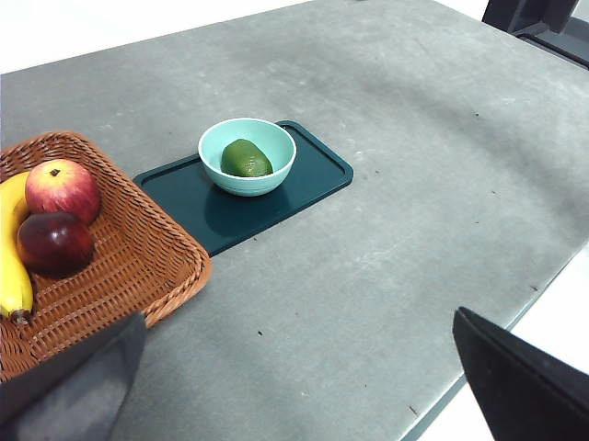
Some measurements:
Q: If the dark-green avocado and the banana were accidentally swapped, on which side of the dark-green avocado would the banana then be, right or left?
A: right
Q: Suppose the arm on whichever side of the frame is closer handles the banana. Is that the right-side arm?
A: no
